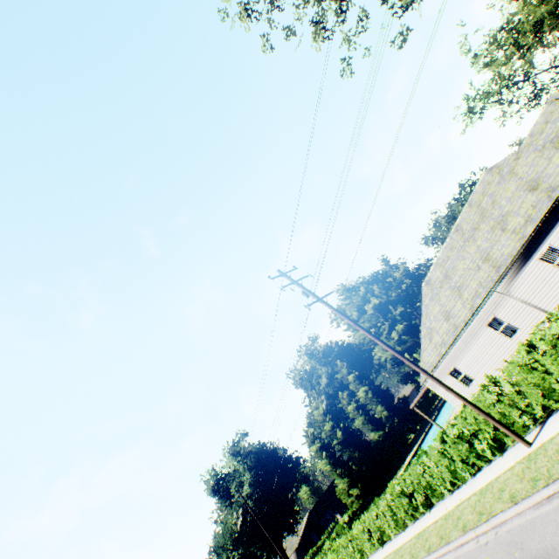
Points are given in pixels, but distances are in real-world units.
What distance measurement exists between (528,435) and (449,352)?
1126 cm

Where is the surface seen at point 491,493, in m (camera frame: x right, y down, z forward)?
(7.12, 7.18, 9.40)

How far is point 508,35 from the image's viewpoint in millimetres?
25500

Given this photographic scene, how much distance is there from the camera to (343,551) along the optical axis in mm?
21078

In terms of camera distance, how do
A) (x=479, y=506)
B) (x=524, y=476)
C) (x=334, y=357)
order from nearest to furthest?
(x=524, y=476) → (x=479, y=506) → (x=334, y=357)

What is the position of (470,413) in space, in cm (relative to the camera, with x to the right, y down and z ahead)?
(758, 533, 1110)

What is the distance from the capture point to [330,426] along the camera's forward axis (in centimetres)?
4294

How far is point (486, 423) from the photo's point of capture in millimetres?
10680

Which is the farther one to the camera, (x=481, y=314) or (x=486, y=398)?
(x=481, y=314)

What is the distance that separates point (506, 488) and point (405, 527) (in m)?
10.0

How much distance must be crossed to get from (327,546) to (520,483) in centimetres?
3644

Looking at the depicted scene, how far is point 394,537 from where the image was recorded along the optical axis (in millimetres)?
16641

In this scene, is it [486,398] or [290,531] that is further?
[290,531]

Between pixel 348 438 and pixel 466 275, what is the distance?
33.0m

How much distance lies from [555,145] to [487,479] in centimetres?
1632

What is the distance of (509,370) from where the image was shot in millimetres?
9570

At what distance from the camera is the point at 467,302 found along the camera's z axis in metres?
18.8

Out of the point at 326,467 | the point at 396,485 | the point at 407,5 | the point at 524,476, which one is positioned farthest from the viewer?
the point at 326,467

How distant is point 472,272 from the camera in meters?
19.0

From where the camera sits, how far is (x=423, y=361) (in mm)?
22781

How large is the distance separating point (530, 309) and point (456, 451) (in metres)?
9.90

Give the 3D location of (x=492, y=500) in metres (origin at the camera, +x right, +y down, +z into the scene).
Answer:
(6.88, 7.13, 9.04)

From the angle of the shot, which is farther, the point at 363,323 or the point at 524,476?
the point at 363,323
